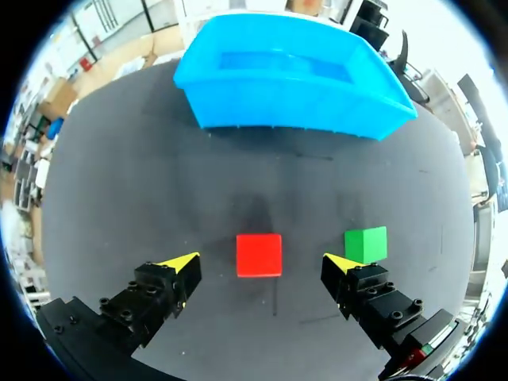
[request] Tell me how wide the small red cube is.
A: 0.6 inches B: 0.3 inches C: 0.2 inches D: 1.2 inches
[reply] D: 1.2 inches
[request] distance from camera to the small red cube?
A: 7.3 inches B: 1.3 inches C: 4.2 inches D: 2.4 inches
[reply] C: 4.2 inches
